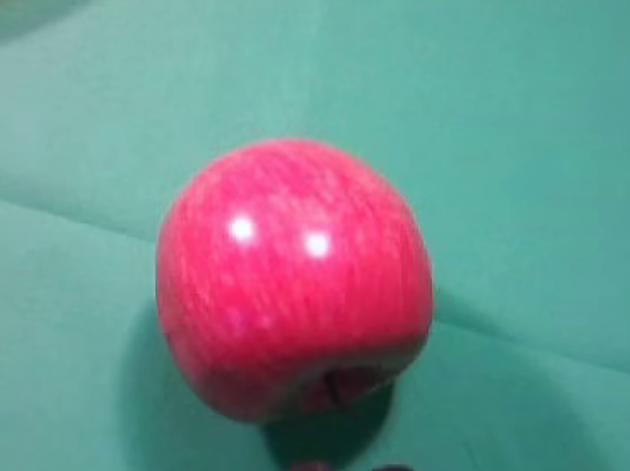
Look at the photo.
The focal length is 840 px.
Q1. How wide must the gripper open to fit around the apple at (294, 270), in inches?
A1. 2.9

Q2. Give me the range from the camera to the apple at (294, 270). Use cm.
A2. 20.5

